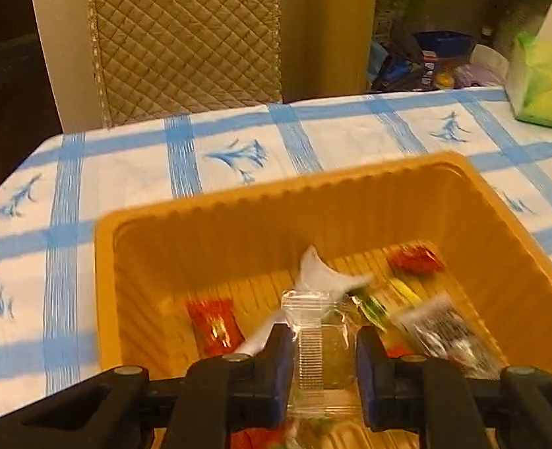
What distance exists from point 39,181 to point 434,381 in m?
0.447

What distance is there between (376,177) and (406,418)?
27.0cm

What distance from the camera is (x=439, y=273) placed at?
0.362 m

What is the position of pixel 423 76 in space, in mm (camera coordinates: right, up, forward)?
(328, 335, 1043)

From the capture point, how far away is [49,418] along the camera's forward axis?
78 mm

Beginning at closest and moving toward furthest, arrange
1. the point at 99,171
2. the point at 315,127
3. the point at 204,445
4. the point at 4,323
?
the point at 204,445 < the point at 4,323 < the point at 99,171 < the point at 315,127

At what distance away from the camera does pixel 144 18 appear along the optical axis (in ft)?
3.192

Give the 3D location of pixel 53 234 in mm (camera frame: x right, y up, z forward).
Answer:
(-192, -9, 394)

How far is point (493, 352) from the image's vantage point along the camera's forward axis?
286 millimetres

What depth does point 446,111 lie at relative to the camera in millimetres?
530

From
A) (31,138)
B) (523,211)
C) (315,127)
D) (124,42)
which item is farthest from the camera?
(31,138)

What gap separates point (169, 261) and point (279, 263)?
8.0 centimetres

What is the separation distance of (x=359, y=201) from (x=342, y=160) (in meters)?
0.120

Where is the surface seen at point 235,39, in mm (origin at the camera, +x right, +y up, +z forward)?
(-99, 416, 1057)

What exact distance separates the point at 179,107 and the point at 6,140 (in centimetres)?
119.1

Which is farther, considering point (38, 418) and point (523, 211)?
point (523, 211)

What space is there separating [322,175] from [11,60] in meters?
2.681

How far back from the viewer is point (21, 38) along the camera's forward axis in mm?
2527

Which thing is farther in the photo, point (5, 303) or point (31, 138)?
point (31, 138)

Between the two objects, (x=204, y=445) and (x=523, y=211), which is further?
(x=523, y=211)

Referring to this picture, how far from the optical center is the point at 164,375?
0.961ft

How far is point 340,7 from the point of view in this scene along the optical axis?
1.024 meters

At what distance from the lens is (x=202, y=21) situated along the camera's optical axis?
101.4cm
